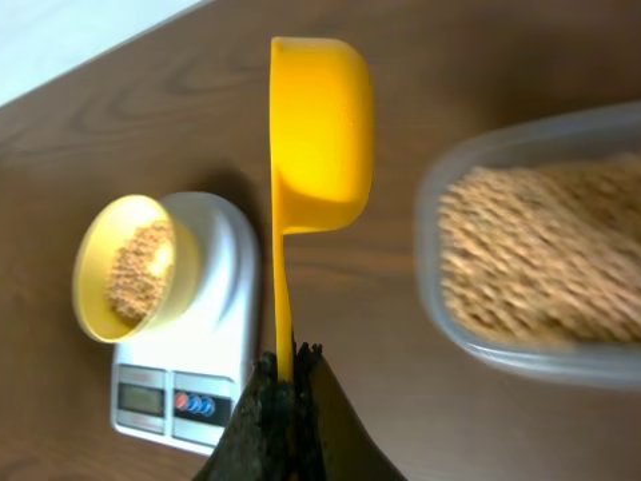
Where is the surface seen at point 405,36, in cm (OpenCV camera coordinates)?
(6.9, -16.8, 36.3)

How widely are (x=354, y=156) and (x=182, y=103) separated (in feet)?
1.34

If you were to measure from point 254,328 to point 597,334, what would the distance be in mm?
230

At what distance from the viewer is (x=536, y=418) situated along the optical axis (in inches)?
10.21

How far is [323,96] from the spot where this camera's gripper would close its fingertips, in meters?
0.08

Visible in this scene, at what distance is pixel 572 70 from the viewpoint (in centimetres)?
29.7

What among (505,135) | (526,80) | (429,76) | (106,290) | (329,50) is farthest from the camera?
(106,290)

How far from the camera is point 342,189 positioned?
0.13 meters

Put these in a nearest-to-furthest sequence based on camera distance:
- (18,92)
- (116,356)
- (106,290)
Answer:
(106,290) < (116,356) < (18,92)

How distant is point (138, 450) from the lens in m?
0.39

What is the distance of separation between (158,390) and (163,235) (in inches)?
5.36

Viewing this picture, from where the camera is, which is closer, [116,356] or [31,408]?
[116,356]

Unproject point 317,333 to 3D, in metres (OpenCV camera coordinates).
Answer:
(-0.003, 0.071, 0.333)

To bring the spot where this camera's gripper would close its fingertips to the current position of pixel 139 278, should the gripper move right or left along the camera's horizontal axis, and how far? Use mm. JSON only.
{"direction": "left", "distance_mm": 148}

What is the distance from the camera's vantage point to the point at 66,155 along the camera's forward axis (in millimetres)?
570

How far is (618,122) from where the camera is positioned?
211 millimetres

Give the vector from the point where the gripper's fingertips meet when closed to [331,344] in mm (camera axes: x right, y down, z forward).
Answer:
(17, 43, 231)

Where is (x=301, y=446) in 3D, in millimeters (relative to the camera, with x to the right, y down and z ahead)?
(-3, 32, 67)

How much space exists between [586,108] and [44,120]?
692 millimetres

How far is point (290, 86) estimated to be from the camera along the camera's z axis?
0.401ft

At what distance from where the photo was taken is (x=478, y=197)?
25.2 cm

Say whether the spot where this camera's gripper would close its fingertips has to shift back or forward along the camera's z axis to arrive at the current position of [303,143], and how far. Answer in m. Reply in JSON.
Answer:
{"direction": "forward", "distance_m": 0.028}

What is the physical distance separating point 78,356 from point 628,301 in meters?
0.49

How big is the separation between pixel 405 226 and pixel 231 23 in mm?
316

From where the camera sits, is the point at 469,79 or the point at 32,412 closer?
the point at 469,79

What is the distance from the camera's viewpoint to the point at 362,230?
1.106 feet

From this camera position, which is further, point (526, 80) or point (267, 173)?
point (267, 173)
